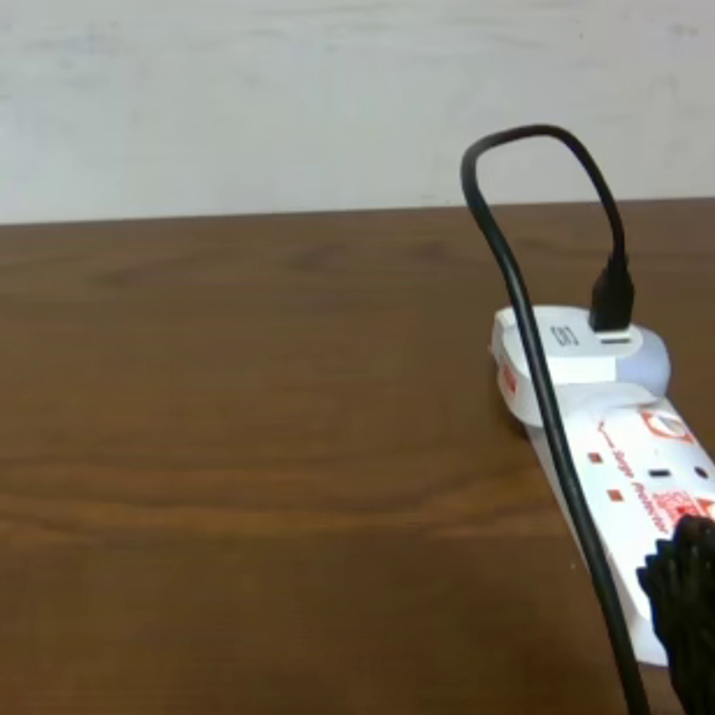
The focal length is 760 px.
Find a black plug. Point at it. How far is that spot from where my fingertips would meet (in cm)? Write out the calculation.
Where the fingertips would meet: pixel (263, 600), depth ≈ 9.5 cm
Black plug: pixel (614, 282), depth ≈ 32.9 cm
Forward = object depth − fingertip depth = 32.9 − 9.5 = 23.4 cm
Right of the fingertips ≈ 15.3 cm
Down from the fingertips ≈ -5.3 cm
Total distance = √(forward² + right² + down²) = √(23.4² + 15.3² + (-5.3)²) = 28.5 cm
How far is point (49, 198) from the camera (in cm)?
62.4
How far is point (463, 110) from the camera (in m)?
0.577
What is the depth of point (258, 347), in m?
0.449
